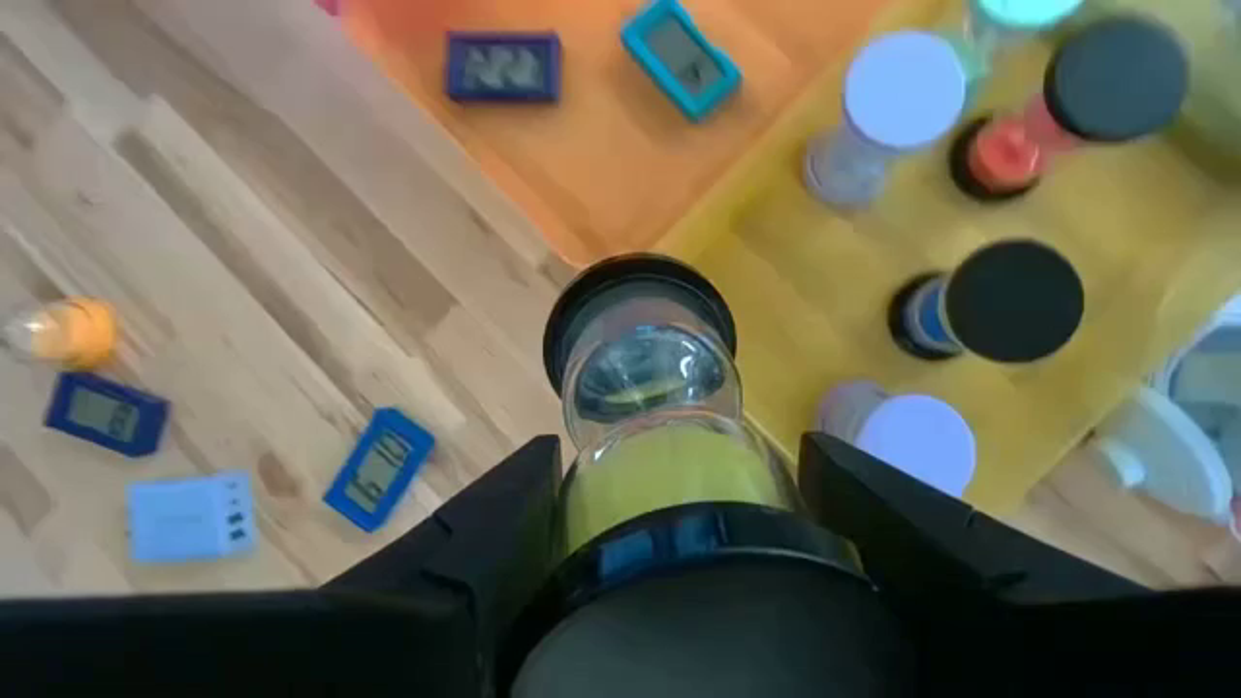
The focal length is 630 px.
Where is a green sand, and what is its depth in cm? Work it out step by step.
Location: (679, 464)
Edges: (566, 498), (762, 459)
Span in the image = sqrt((762 - 566)^2 + (498 - 459)^2) = 200 px
Real span ≈ 2.8 cm
Depth = focal length * real span / span in the image = 630 * 2.8 / 200 = 8.8 cm
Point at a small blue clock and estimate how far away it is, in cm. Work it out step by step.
Location: (394, 446)
Edges: (348, 518), (409, 421)
Span in the image = sqrt((409 - 348)^2 + (518 - 421)^2) = 115 px
Real span ≈ 6.5 cm
Depth = focal length * real span / span in the image = 630 * 6.5 / 115 = 35.6 cm
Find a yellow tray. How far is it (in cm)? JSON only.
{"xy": [807, 268], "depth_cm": 33.5}
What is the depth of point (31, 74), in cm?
39.1
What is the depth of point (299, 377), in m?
0.369
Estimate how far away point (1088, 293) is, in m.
0.317
